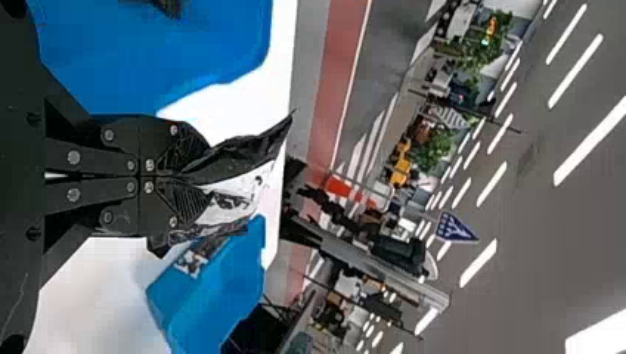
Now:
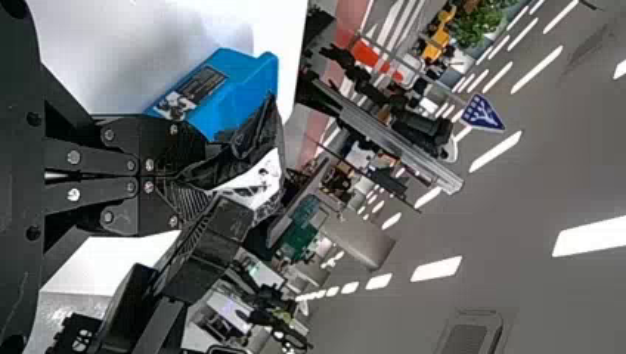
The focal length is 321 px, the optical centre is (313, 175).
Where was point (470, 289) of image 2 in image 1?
out of view
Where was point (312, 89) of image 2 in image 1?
[292, 225]
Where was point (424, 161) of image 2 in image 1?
[407, 281]
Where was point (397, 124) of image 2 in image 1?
[375, 249]
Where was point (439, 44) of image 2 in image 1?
[403, 171]
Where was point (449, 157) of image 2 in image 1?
[430, 274]
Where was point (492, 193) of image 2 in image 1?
[488, 307]
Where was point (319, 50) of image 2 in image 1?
[296, 191]
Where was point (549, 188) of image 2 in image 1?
[539, 293]
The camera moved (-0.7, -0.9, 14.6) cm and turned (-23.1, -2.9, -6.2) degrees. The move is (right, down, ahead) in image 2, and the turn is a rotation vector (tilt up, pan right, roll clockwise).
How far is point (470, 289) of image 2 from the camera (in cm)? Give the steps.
Match in image 1: out of view, so can't triangulate
Depth by eye: about 340.6 cm
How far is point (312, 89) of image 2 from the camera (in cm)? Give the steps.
Match in image 1: (292, 225)
Lens distortion: small
Without the rotation = (292, 225) rotated by (23.1, 2.9, 6.2) degrees = (310, 92)
Shift in y = 92 - 89 = 3 px, too small to triangulate
Depth by eye: about 201.2 cm
